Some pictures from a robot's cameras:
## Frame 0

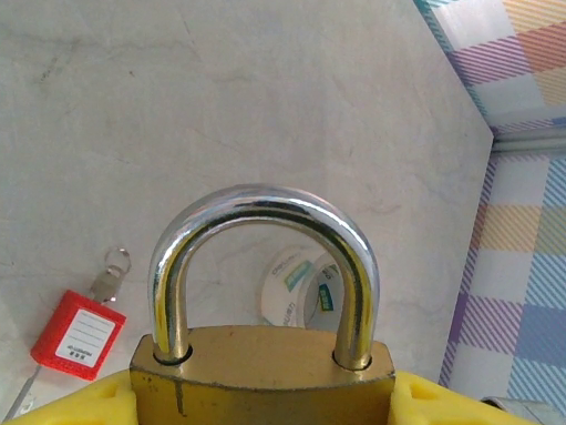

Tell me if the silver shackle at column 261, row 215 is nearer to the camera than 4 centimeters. no
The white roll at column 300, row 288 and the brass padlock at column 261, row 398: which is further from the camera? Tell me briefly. Farther: the white roll
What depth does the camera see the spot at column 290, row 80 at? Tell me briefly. That's 41.4 centimeters.
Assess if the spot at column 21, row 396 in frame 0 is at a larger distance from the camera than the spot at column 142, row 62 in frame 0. no
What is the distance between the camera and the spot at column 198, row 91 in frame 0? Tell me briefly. Maybe 34.0 centimeters.
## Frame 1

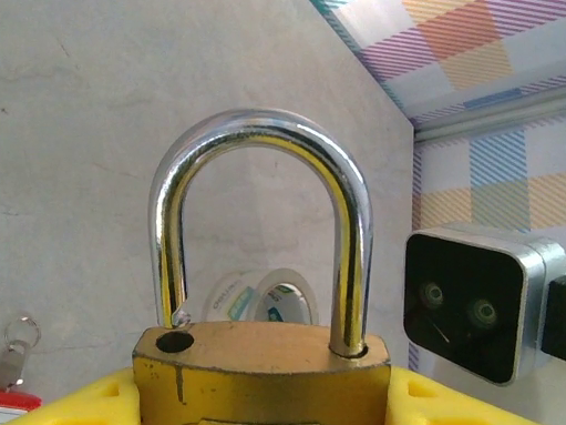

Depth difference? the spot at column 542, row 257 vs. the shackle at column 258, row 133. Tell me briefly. 4.8 centimeters.
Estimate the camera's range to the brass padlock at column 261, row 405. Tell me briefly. I'd estimate 7.3 centimeters.
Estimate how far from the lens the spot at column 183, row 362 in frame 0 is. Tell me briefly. Its depth is about 7.8 centimeters.
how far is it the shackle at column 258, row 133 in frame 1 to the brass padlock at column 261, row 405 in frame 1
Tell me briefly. Best guess: 4.7 centimeters.
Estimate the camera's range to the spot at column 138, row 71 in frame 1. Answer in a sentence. The spot at column 138, row 71 in frame 1 sits about 33.0 centimeters away.
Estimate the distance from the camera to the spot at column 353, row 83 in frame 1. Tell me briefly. Around 62.5 centimeters.
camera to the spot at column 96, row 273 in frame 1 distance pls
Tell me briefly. Roughly 28.0 centimeters from the viewpoint.
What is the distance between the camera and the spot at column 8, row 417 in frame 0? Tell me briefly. Looks like 24.5 centimeters.
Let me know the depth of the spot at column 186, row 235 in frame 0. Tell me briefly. Around 7.4 centimeters.
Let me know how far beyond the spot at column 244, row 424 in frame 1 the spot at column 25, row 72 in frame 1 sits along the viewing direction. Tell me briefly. Just about 18.7 centimeters.
